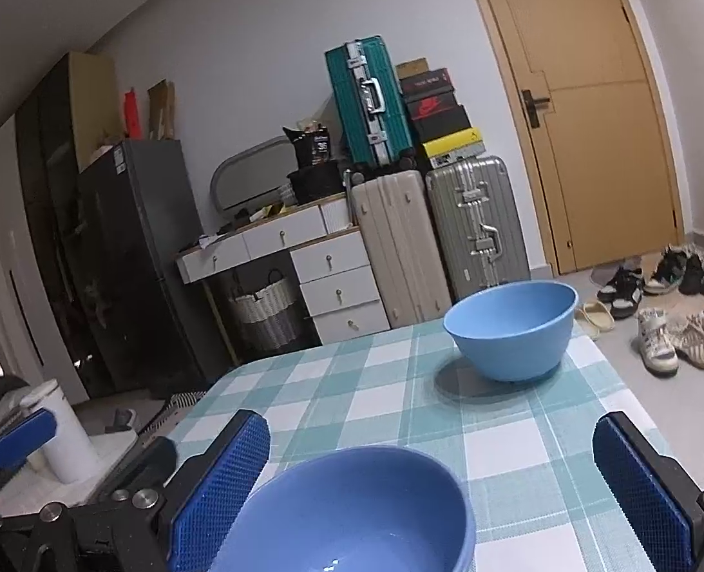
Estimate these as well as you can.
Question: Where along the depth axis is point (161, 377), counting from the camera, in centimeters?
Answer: 211.6 cm.

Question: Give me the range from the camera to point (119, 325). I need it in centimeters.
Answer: 211.2 cm.

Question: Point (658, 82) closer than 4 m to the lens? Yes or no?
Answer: Yes.

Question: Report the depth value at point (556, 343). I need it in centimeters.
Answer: 37.8 cm.

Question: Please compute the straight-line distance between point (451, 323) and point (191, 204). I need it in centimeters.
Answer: 216.3 cm.

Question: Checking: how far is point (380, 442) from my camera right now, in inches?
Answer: 16.5 in.

